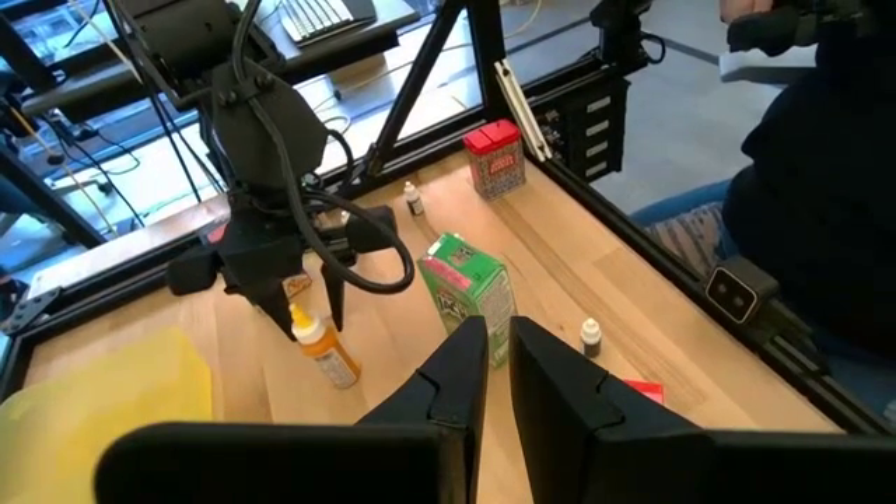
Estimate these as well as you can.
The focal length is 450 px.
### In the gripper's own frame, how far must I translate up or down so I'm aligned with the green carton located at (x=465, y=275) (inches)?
3.3 in down

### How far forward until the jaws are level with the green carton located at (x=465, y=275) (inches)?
9.6 in

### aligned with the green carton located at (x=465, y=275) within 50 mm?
Nope

